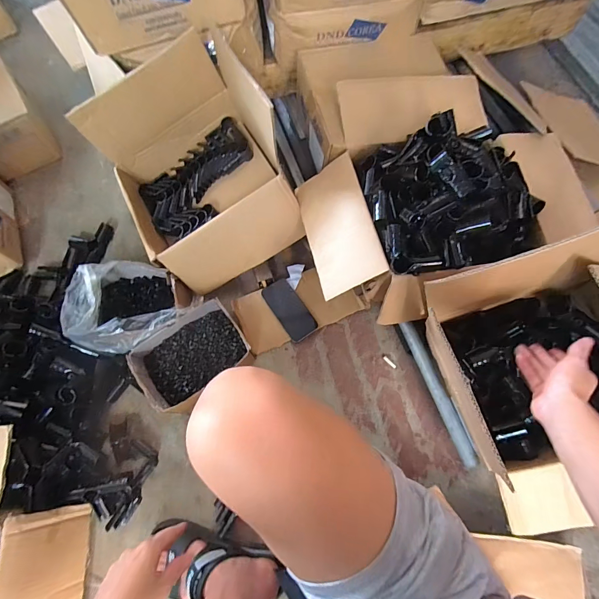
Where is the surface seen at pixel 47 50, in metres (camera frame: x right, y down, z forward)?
(-0.817, -0.808, 1.092)

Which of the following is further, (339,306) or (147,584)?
(339,306)

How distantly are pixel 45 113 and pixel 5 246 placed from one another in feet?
1.294

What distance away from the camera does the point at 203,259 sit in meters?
0.730

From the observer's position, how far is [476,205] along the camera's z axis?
55.9 cm

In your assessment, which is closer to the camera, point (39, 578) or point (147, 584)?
point (147, 584)

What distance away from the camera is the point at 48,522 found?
57.4cm

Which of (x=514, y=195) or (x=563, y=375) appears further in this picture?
(x=514, y=195)

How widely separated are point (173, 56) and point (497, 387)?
2.923ft

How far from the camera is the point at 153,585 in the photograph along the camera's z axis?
40.6 cm

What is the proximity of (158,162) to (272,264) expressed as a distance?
0.368 m

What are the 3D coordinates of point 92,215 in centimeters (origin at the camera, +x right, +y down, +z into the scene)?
(-53.6, -21.8, 87.2)

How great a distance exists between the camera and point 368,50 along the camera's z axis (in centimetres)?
76.1

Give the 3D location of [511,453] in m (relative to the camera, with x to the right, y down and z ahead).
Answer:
(0.374, 0.271, 0.595)

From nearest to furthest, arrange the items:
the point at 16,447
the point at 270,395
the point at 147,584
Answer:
the point at 270,395 → the point at 147,584 → the point at 16,447

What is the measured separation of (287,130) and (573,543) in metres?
1.110

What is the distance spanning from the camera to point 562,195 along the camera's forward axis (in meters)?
0.679

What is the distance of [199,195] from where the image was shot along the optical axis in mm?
805

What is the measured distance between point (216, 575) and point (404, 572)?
34.6cm

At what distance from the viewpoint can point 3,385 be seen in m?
0.626

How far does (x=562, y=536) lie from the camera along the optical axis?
0.639m

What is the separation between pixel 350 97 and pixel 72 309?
2.277 ft

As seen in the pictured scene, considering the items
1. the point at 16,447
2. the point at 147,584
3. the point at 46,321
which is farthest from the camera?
the point at 46,321
